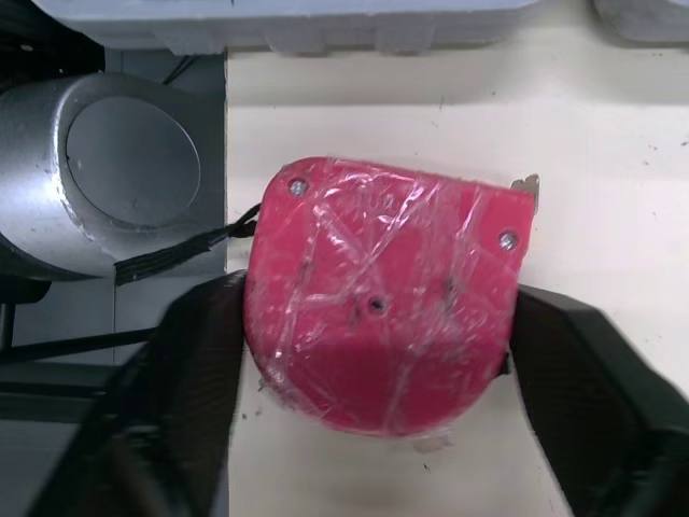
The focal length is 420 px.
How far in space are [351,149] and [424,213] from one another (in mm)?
32

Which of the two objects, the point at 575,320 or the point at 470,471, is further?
the point at 470,471

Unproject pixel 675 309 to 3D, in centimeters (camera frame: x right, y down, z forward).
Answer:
(8.3, 1.2, 10.3)

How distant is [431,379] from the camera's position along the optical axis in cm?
8.6

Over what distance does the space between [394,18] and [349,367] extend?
0.072 m

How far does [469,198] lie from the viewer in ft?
0.286

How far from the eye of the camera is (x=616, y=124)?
10.5cm

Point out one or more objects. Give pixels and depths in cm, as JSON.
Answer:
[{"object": "red tape measure", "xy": [377, 290], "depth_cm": 8.6}]

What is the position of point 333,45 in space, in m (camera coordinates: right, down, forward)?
(-0.002, -0.053, 0.102)

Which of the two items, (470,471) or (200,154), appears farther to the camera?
(200,154)

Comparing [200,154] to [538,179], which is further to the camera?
[200,154]

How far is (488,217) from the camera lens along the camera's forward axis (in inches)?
3.43

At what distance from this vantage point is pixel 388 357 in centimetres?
8.5

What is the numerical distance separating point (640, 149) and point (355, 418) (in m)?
0.097

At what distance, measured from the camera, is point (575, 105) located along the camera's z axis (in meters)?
0.105

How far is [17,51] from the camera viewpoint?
17.1cm

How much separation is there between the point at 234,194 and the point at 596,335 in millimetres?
86

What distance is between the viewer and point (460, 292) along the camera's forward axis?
3.37 inches
